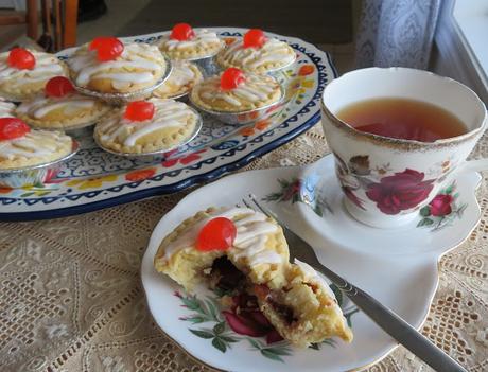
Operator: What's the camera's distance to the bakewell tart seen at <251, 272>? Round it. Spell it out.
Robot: Thirty centimetres
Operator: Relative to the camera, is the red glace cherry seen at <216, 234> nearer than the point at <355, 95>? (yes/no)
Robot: Yes
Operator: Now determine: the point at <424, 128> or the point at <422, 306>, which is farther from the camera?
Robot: The point at <424, 128>
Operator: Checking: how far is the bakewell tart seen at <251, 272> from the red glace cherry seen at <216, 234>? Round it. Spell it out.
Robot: Two centimetres
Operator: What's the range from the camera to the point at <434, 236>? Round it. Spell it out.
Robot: Thirty-three centimetres
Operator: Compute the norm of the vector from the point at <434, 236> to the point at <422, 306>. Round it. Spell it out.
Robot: Five centimetres
